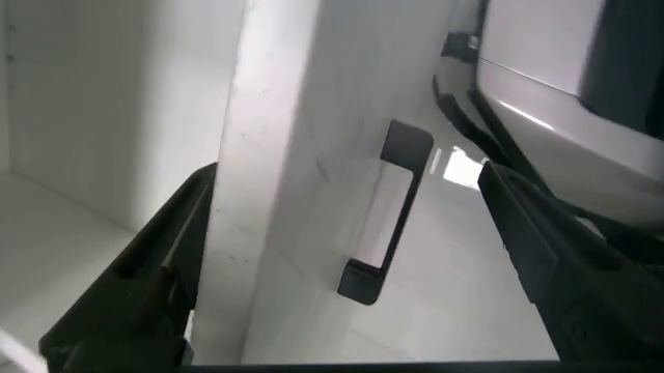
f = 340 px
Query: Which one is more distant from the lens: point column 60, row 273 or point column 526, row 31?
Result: Point column 526, row 31.
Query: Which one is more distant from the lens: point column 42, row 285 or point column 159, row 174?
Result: Point column 159, row 174.
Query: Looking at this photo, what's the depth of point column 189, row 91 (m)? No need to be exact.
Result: ~0.29 m.
